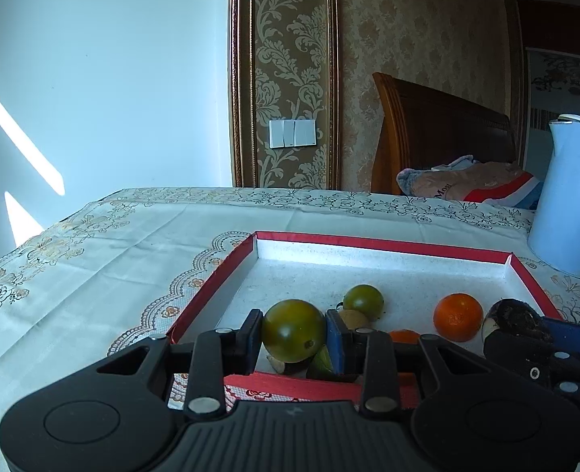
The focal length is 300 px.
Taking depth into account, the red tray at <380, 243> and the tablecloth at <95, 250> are 0.395 meters apart.
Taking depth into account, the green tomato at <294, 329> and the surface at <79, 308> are 0.261 meters apart.
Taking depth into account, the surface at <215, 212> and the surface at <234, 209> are 0.035 meters apart.
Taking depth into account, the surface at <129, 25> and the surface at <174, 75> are 0.230 meters apart.
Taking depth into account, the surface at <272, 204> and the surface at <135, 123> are 0.526 meters apart.
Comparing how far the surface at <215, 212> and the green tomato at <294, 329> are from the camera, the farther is the surface at <215, 212>.
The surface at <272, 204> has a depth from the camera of 0.559 meters.
